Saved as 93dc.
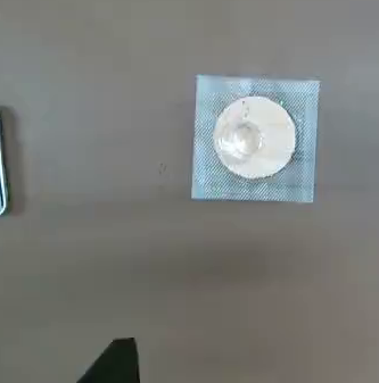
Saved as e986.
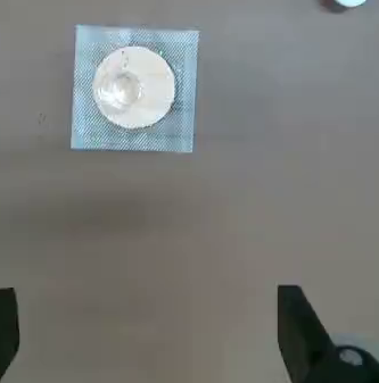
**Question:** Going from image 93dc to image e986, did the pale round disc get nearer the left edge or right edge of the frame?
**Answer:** left edge

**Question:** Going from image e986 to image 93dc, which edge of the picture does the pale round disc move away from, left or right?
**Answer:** left

